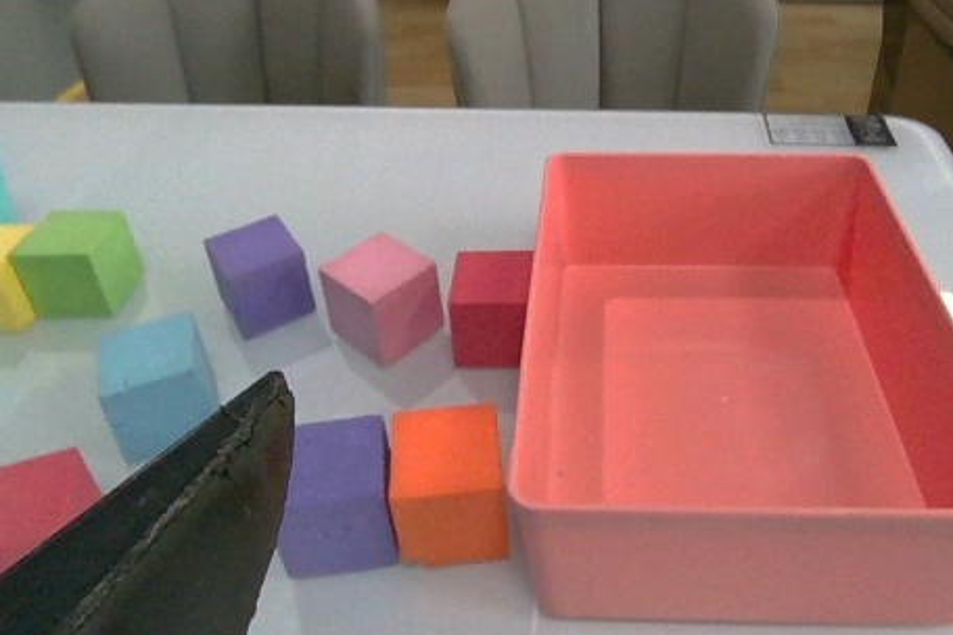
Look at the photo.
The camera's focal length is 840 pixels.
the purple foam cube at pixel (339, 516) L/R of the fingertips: left
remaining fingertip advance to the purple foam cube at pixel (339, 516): 9 in
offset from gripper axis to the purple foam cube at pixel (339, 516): left: 5 in; down: 11 in
